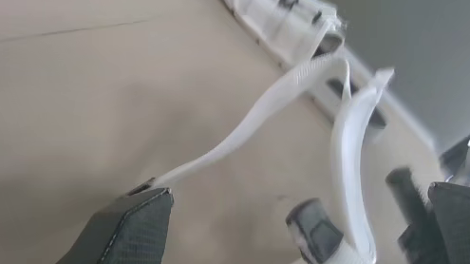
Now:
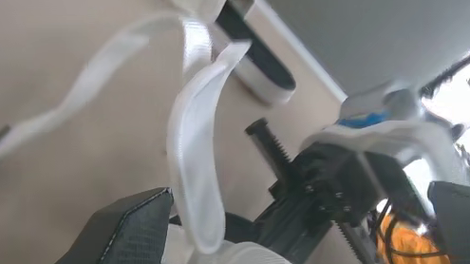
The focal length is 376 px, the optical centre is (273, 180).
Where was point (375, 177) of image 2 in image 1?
out of view
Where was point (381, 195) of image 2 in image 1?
out of view
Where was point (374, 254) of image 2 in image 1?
out of view
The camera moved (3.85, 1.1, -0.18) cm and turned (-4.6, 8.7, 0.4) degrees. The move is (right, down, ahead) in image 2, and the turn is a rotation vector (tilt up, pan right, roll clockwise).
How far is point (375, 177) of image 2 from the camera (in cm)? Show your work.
Match in image 1: out of view, so can't triangulate
Estimated depth ≈ 21.1 cm
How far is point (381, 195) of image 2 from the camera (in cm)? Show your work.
Match in image 1: out of view, so can't triangulate
Estimated depth ≈ 22.0 cm
